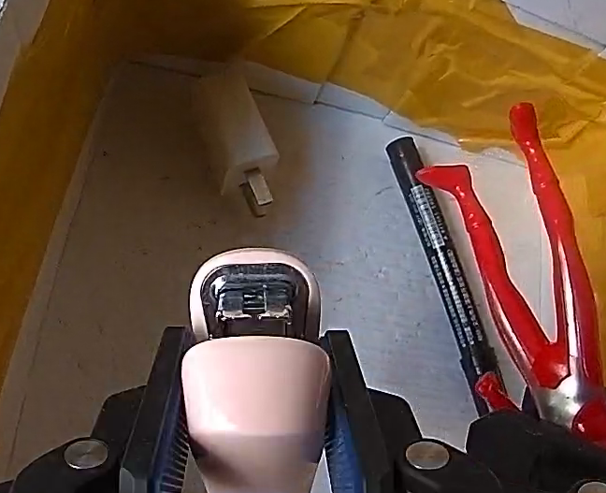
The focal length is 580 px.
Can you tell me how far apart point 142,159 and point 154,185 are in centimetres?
1.3

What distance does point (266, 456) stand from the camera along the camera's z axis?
9.2 cm

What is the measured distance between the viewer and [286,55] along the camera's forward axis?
23.0 cm

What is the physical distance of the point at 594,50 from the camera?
194 millimetres

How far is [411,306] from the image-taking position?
0.246m

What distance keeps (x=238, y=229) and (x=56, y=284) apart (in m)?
0.077

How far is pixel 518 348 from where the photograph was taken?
134mm

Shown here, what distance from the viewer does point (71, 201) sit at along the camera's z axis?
21.5cm

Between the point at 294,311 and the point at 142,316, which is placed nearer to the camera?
the point at 294,311

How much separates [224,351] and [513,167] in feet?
0.753

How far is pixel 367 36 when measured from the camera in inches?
8.39

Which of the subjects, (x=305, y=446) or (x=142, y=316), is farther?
(x=142, y=316)

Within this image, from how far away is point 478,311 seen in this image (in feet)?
0.788

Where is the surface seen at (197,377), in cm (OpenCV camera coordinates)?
(-1.7, 2.2, 9.3)

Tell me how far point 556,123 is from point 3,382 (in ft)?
0.823

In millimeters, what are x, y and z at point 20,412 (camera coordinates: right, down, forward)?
(-105, 65, 192)

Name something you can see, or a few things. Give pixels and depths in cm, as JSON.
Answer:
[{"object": "pink shaver", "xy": [253, 386], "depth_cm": 9.0}, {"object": "box", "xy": [32, 3], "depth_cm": 12.8}]

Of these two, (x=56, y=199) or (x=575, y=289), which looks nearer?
(x=575, y=289)
